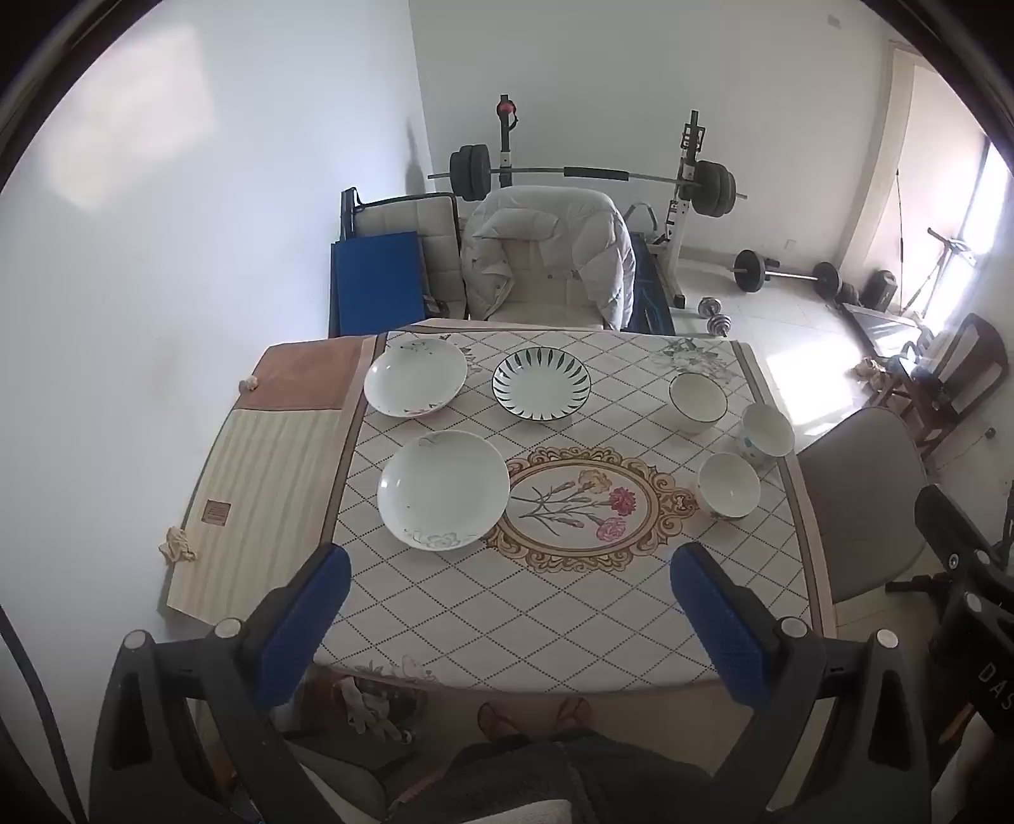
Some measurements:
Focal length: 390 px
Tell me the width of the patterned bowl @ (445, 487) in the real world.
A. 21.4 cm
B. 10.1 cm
A
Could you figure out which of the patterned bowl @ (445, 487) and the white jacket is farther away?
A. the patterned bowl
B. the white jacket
B
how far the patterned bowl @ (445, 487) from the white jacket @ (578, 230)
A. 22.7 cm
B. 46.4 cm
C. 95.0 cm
C
